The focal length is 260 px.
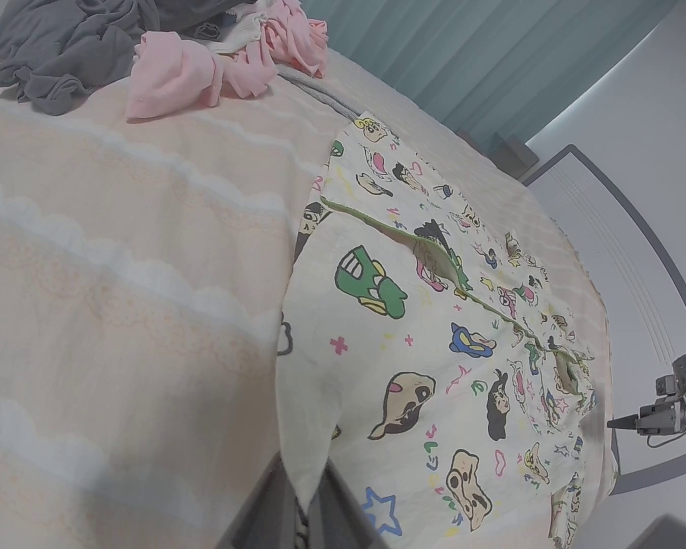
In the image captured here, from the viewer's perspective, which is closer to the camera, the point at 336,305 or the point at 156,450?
the point at 156,450

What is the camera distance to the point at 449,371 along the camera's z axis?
0.509 feet

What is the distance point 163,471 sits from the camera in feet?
0.19

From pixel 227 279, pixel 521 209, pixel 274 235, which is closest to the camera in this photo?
pixel 227 279

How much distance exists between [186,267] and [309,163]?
147 mm

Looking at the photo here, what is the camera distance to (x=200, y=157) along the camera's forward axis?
15.2 cm

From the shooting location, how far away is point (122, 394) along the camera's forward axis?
64mm

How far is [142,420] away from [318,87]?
436 millimetres

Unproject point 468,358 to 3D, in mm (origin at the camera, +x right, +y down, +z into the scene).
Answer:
(92, 58, 177)

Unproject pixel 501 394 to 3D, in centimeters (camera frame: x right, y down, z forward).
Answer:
(13.2, 9.2, 18.6)

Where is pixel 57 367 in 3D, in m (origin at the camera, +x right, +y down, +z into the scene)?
(-0.097, 0.029, 0.054)

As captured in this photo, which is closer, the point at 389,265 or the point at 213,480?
the point at 213,480

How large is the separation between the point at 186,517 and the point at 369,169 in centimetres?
29.6

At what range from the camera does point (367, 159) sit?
0.28m

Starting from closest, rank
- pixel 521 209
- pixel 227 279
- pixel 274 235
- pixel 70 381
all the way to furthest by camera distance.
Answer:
pixel 70 381, pixel 227 279, pixel 274 235, pixel 521 209

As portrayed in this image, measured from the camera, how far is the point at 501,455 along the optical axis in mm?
152

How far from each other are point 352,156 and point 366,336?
203 mm

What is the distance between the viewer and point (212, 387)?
0.09 m

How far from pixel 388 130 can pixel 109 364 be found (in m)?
0.43

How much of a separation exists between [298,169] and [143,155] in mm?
112

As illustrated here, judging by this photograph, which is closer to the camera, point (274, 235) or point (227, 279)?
point (227, 279)

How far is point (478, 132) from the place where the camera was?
153.2cm

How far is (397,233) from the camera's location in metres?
0.19
